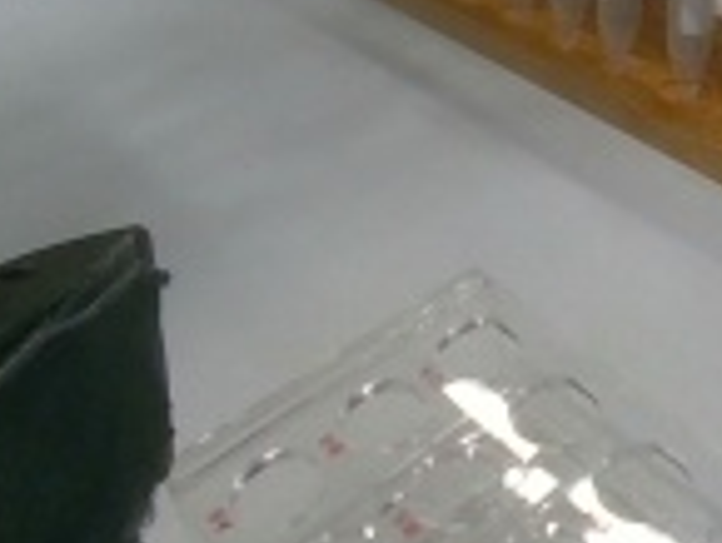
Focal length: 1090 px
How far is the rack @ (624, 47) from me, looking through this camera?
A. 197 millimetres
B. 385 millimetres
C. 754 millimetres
B
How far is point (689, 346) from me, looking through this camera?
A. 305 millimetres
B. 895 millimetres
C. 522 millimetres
A
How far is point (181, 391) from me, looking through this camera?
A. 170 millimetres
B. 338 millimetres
B
